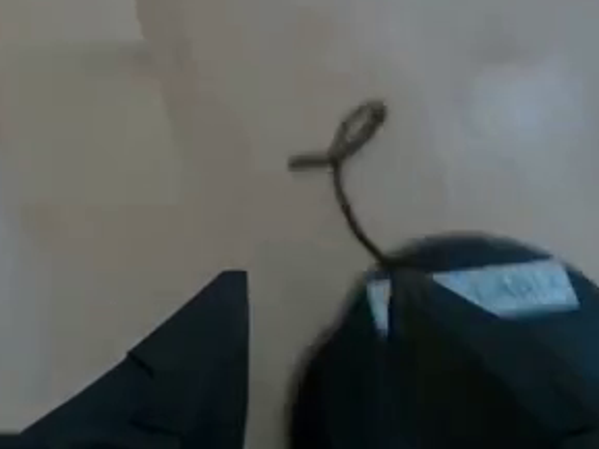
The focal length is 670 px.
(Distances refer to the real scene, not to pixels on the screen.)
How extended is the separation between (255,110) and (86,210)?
0.058 m

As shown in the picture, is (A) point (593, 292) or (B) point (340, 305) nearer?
(A) point (593, 292)

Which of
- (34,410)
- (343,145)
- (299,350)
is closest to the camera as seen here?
(34,410)

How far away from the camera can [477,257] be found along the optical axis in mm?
139

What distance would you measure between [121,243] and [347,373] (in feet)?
0.206

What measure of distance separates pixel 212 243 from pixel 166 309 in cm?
2.2

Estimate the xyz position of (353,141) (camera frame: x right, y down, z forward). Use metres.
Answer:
(0.015, -0.024, 0.197)

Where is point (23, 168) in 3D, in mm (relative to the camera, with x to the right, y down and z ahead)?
(-68, -14, 163)

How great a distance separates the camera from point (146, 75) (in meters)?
0.189

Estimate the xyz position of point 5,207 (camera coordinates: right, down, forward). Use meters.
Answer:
(-0.070, -0.004, 0.156)

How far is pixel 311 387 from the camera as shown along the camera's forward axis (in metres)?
0.145

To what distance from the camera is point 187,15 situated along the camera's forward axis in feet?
0.677

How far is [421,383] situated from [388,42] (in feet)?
0.513

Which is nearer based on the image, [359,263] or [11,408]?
[11,408]

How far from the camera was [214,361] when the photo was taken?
7.3cm

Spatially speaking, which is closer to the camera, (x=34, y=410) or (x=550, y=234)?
(x=34, y=410)

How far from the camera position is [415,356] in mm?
94

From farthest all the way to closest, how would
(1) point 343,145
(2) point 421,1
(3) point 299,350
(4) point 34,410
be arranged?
1. (2) point 421,1
2. (1) point 343,145
3. (3) point 299,350
4. (4) point 34,410

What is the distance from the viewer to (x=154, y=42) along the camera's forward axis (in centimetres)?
19.7

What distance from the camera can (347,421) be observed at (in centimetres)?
13.0

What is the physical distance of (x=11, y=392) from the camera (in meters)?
0.135

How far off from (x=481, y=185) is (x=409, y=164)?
2.3 centimetres

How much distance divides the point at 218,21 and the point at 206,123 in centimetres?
4.3
